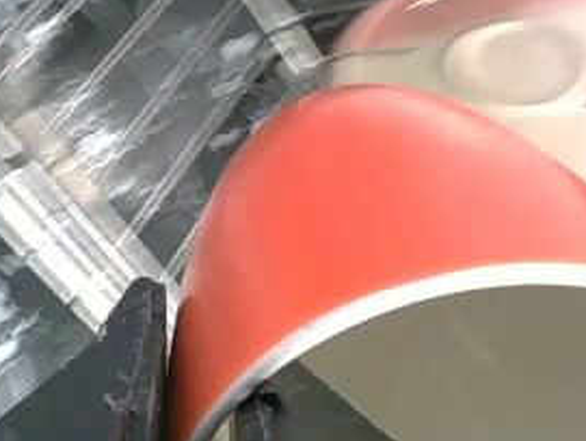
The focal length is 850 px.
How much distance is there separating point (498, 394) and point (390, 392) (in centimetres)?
2.1

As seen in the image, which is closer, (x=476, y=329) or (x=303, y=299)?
(x=303, y=299)

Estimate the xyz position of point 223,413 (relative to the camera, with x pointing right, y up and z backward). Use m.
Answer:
(-0.008, -0.022, -0.097)

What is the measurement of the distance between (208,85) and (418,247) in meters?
0.36

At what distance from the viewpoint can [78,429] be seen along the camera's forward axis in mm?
82

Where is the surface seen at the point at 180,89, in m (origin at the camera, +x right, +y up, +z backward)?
(-0.059, 0.069, -0.438)

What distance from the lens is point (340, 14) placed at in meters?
0.54

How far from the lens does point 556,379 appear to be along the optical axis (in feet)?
0.52

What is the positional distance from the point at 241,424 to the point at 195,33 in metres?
0.38

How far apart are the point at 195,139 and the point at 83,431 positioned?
14.51 inches

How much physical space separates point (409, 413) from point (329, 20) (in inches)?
15.59

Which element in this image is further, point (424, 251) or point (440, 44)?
point (440, 44)

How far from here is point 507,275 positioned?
3.72 inches

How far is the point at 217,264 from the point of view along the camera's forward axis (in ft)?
0.41

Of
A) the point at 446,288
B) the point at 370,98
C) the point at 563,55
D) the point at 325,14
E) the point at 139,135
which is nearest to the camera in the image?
the point at 446,288

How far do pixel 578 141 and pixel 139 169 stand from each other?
21.2 cm

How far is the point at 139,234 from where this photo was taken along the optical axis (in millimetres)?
410

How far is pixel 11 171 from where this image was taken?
36.2 cm

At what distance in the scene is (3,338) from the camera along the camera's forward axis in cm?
35.3

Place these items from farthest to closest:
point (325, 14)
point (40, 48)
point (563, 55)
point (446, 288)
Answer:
point (325, 14), point (563, 55), point (40, 48), point (446, 288)

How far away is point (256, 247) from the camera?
0.386 feet

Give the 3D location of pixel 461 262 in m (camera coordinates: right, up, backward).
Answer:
(0.019, -0.005, -0.096)
